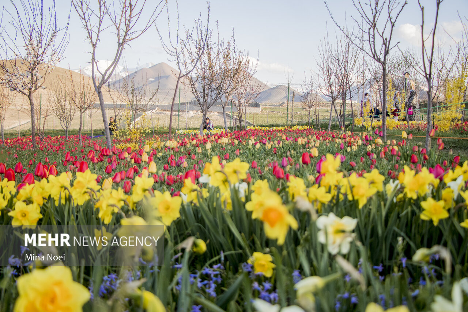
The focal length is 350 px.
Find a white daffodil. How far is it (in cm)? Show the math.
Pixel: (336, 232)
Opposite edges: (324, 215), (348, 251)
Span in the image = √((348 - 324)² + (251 - 215)²) = 43 px
True span ≈ 7.8 cm
Distance from the camera = focal length · true span / span in the image = 350 · 7.8 / 43 = 63.5 cm
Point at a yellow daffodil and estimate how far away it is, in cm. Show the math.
Pixel: (276, 220)
Opposite edges: (269, 196), (283, 242)
Span in the image = √((283 - 269)² + (242 - 196)²) = 48 px
True span ≈ 8.2 cm
Distance from the camera = focal length · true span / span in the image = 350 · 8.2 / 48 = 59.8 cm
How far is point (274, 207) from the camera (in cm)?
59.3
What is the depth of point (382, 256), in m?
0.717
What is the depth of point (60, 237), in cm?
76.0
